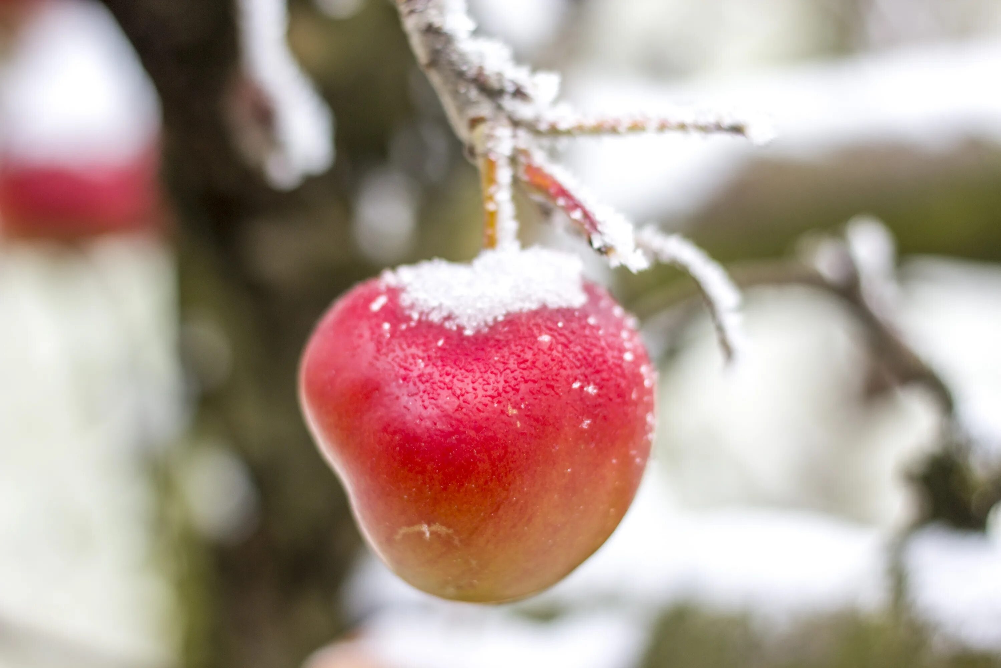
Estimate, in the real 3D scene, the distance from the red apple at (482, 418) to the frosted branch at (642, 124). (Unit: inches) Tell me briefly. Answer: Roughly 2.1 inches.
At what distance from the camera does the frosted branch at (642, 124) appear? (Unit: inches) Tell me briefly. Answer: I'd say 6.3 inches.
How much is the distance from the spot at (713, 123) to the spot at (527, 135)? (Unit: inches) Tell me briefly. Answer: It comes to 1.2 inches.
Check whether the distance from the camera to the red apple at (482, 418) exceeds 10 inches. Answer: No
